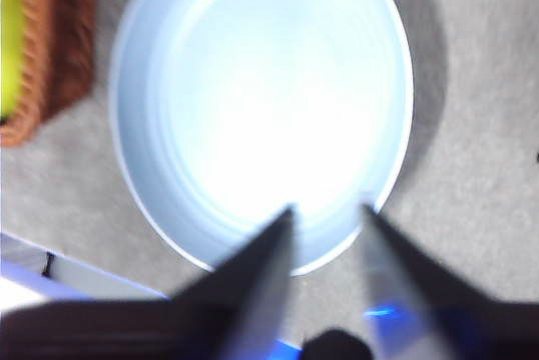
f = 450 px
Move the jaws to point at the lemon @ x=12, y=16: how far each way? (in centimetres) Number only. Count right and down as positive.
[-20.2, -3.3]
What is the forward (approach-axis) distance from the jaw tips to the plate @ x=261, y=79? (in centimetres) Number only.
15.6
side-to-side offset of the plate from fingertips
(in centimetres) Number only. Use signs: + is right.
-4.0
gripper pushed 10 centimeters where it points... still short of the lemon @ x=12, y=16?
yes
